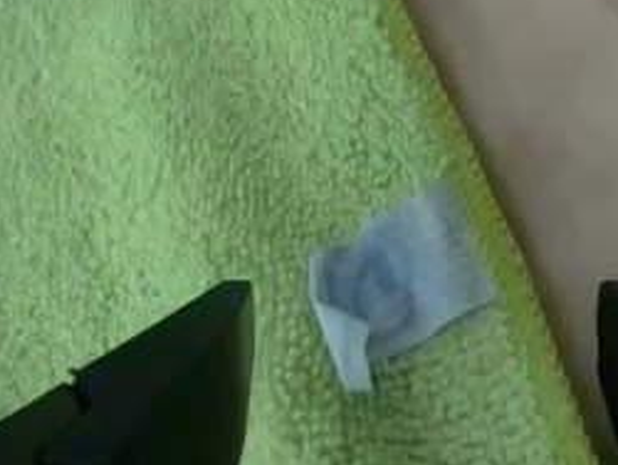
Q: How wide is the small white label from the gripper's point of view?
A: I'd estimate 3 centimeters.
